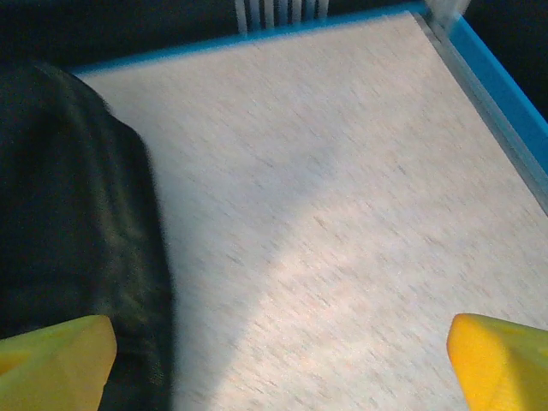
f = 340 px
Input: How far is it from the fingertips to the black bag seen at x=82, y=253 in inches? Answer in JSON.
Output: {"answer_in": 8}
